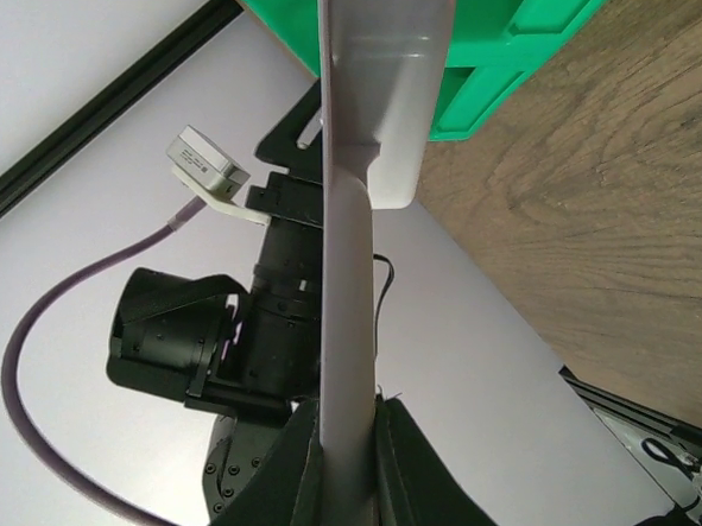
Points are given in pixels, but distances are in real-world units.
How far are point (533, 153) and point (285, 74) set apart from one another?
453mm

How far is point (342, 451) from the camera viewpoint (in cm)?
7.3

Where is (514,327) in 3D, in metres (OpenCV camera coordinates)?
(0.244, 0.096, 0.697)

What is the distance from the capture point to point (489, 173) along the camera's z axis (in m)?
0.402

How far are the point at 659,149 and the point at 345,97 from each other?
0.210 meters

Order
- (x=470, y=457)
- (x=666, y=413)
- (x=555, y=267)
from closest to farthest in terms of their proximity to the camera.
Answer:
(x=555, y=267), (x=666, y=413), (x=470, y=457)

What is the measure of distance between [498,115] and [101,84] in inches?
21.56

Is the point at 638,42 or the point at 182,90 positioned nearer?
the point at 638,42

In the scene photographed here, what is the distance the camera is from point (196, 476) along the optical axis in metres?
0.652

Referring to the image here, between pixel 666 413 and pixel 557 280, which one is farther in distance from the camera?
pixel 666 413

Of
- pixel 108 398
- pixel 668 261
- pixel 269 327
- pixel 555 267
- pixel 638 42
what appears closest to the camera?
pixel 638 42

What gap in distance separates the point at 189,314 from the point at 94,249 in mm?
468

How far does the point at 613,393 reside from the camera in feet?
1.877

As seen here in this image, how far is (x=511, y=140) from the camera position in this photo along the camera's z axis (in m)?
0.336

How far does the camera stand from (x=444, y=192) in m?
0.523

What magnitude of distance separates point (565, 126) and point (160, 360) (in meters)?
0.276

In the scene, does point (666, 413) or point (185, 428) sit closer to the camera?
point (666, 413)

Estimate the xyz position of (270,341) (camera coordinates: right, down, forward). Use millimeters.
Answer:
(-48, 47, 276)

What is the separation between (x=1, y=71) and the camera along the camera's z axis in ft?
1.559

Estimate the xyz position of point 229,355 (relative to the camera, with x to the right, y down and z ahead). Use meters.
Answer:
(-0.074, 0.057, 0.283)

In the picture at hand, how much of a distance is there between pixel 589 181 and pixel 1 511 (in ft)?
2.666

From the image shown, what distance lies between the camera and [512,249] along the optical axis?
49.0 cm

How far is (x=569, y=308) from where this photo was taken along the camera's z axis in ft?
1.584
